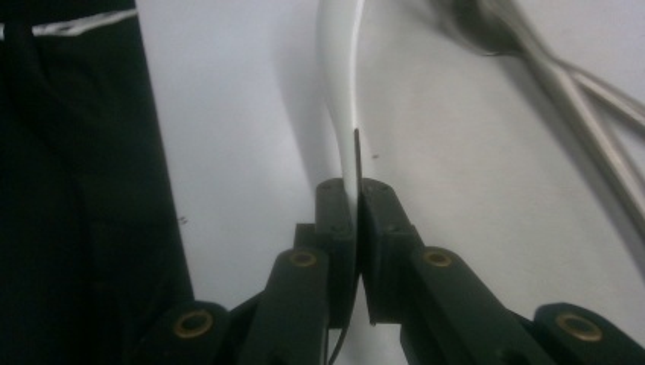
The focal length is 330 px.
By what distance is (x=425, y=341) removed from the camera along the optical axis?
0.06 meters

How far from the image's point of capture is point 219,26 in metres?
0.14

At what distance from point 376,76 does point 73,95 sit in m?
0.15

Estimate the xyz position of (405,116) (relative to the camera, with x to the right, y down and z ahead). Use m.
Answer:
(0.032, -0.026, 0.128)

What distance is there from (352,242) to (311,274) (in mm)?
14

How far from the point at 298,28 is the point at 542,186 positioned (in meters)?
0.11

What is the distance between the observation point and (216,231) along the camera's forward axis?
122 mm

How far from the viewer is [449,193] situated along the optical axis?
122 mm

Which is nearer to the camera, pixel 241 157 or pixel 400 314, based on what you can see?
pixel 400 314

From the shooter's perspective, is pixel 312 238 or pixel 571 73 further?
pixel 571 73

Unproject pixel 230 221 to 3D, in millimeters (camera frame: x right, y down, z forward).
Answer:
(-34, 14, 123)

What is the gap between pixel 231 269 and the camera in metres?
0.12

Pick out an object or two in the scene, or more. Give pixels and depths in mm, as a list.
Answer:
- glossy white spoon [338,69]: 120 mm

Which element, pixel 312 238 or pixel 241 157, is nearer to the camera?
pixel 312 238

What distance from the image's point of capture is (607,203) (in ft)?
0.39

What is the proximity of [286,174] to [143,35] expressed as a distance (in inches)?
3.37

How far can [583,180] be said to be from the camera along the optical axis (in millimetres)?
122

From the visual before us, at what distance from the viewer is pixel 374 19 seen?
0.444ft
